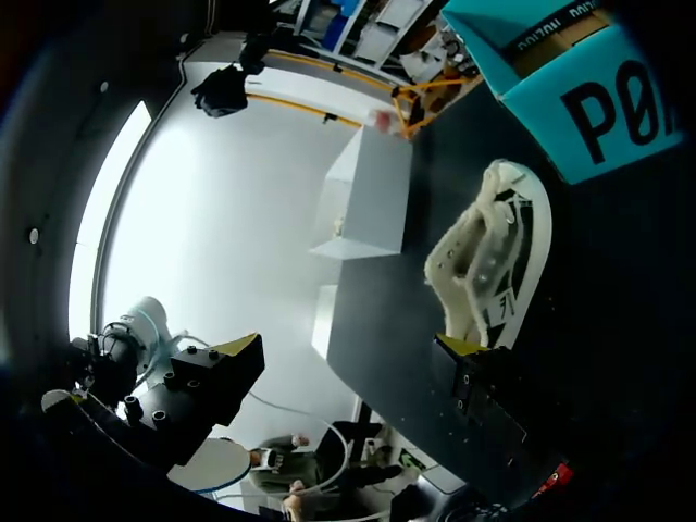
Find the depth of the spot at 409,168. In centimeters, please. 52.3 cm
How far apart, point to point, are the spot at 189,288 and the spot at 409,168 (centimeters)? 165.8 cm
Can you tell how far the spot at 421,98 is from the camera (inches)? 70.3 in
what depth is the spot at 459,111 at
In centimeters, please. 36.5 cm
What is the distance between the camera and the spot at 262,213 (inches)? 64.1 in
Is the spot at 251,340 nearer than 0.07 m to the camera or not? nope
